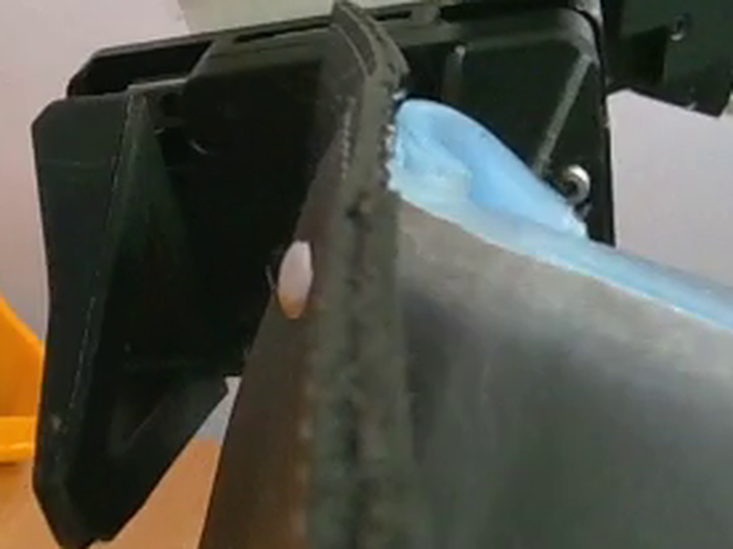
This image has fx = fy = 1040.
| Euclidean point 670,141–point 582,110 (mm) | 624 |
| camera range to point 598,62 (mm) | 169 |
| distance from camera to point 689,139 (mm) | 757 |
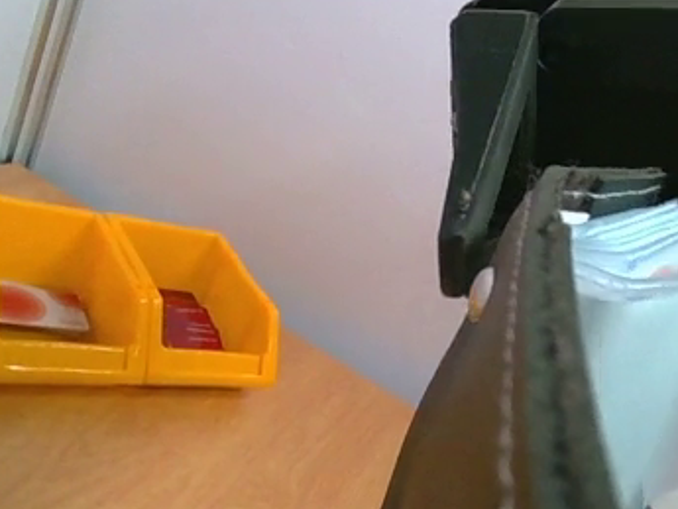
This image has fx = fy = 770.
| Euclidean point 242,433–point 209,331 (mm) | 122 |
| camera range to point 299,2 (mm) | 798 |
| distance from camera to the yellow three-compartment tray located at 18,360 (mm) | 556 |
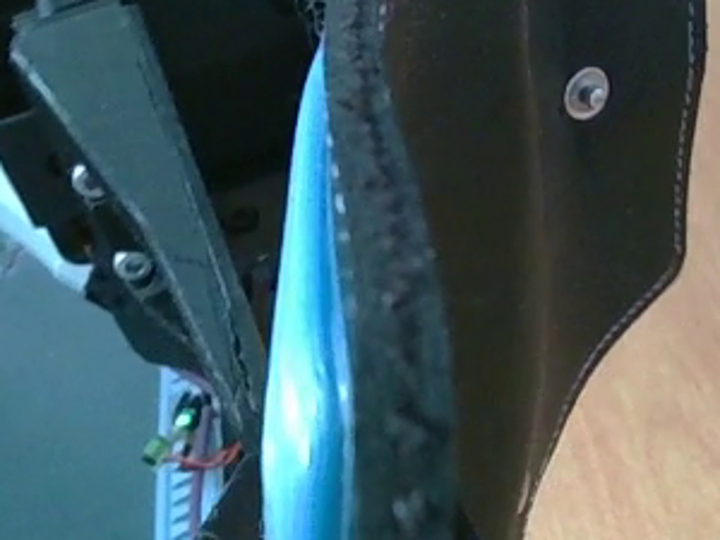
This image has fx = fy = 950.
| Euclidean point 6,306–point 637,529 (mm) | 554 |
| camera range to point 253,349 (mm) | 122 |
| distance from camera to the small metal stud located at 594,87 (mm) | 138 |
